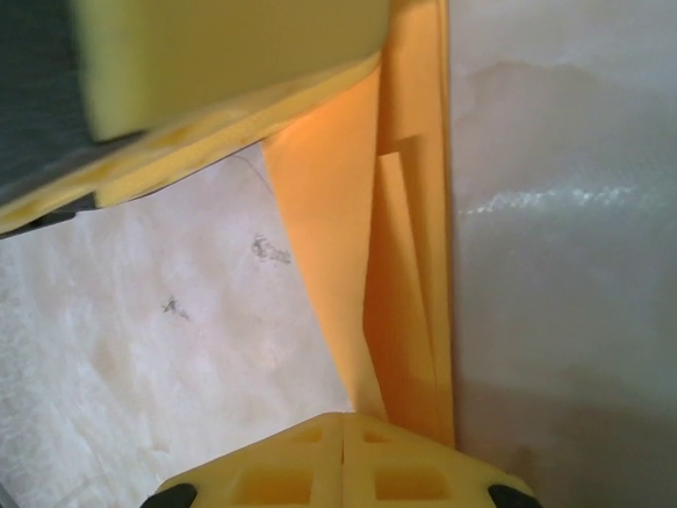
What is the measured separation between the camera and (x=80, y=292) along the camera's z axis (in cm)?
20.1

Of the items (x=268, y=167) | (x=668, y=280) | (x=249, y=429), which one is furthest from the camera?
(x=249, y=429)

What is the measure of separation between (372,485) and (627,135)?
0.195 ft

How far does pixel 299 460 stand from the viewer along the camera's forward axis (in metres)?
0.070

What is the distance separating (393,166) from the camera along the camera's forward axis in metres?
0.084

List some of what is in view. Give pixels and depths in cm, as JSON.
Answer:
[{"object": "folded layers", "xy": [405, 270], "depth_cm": 8.5}]

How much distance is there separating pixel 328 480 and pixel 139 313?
12.4cm

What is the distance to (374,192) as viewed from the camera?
0.087 meters

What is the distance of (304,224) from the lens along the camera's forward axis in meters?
0.101

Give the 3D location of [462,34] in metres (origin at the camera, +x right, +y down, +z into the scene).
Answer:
(0.020, -0.036, 0.074)

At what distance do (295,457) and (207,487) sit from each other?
0.046 feet

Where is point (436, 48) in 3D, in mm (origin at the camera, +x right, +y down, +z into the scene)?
(16, -34, 76)

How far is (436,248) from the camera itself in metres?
0.081

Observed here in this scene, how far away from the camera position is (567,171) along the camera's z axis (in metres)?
0.066

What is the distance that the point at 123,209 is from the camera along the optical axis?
16.2 cm

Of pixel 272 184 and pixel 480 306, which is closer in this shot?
pixel 480 306

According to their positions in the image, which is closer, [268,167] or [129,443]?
[268,167]
